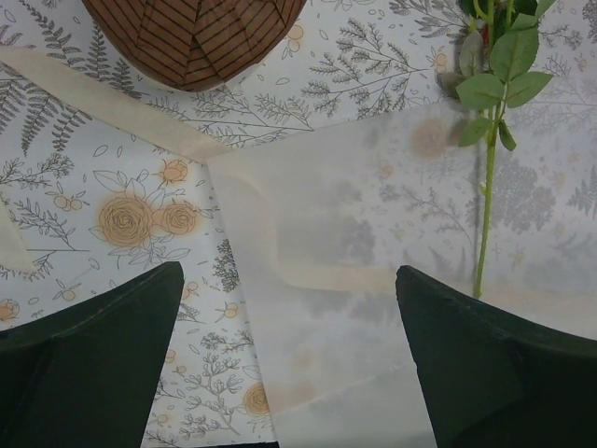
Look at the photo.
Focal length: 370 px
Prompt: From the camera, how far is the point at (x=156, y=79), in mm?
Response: It's roughly 185 mm from the lens.

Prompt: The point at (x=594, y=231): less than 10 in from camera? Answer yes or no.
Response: no

